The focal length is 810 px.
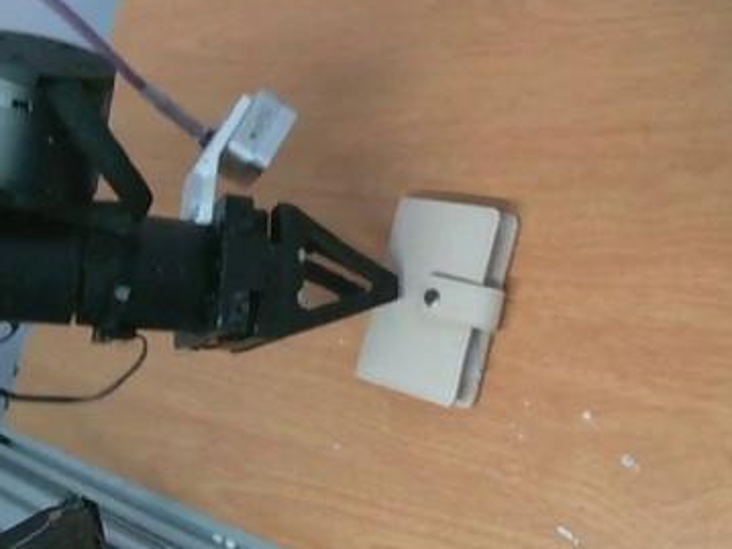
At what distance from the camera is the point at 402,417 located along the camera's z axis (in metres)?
0.442

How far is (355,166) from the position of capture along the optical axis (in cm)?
50.7

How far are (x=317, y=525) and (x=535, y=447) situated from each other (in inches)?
5.87

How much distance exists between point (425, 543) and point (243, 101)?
24.4 cm

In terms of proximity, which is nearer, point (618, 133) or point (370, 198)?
point (618, 133)

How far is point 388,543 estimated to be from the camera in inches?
16.94

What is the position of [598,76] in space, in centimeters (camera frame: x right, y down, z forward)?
(12.1, -10.3, 40.4)

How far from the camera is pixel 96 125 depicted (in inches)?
13.40

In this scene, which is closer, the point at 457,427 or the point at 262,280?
the point at 262,280

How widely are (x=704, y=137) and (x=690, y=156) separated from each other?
0.42 inches

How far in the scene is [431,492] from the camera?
0.419m

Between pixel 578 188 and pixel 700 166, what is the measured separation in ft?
0.208

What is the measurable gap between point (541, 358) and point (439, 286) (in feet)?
0.218

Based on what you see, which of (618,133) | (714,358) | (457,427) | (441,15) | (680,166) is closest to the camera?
(714,358)

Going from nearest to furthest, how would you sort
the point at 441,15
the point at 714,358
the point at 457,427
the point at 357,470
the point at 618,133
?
the point at 714,358 → the point at 618,133 → the point at 457,427 → the point at 357,470 → the point at 441,15

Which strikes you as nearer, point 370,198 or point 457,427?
point 457,427

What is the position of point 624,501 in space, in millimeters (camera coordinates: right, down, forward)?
(116, 102, 348)

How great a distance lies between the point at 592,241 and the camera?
0.387 metres

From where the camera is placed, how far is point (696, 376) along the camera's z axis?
13.32 inches

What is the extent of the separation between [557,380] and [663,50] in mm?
172

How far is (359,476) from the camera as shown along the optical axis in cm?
45.3

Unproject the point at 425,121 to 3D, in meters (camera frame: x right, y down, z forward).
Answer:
(0.036, -0.091, 0.477)

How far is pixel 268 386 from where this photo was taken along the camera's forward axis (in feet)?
1.695
